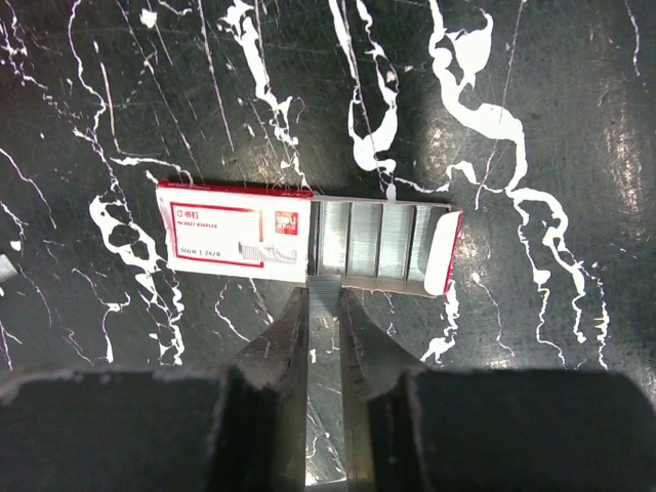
Let me check the distance from the open red-and-white staple box at (237, 235) to the surface at (546, 286). [centimeters] Digits only.
13.8
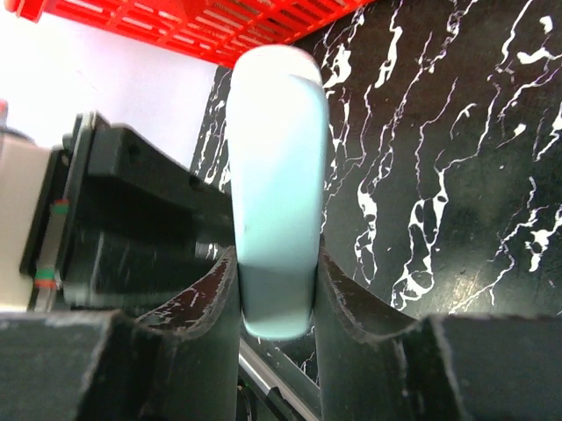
Let me check the distance from the pale blue stapler at (273, 175) to the surface at (34, 269). [centimeters] Digits only.
8.9
